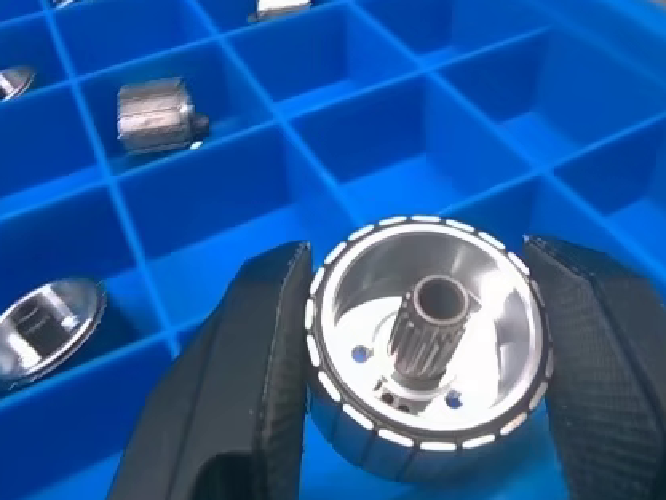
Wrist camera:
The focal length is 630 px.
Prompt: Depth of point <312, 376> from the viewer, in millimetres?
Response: 89

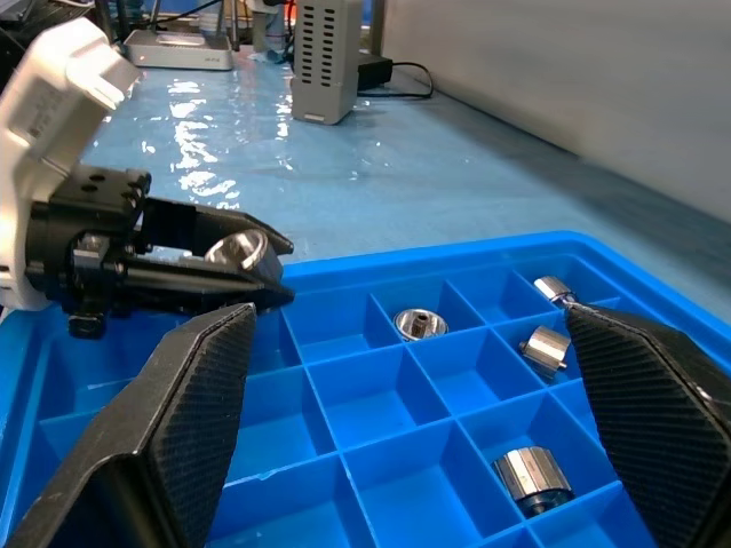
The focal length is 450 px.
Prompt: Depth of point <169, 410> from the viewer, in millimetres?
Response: 62

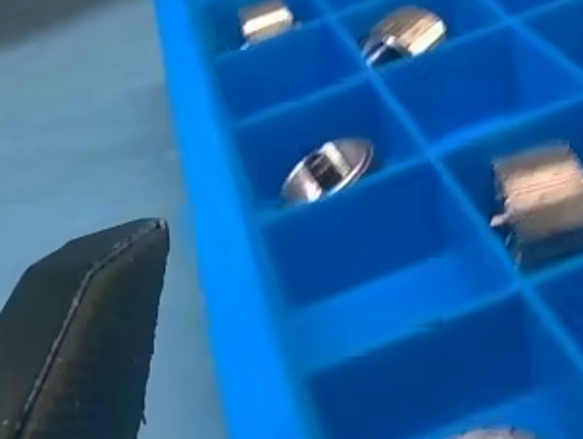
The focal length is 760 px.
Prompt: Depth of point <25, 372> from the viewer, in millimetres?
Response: 68

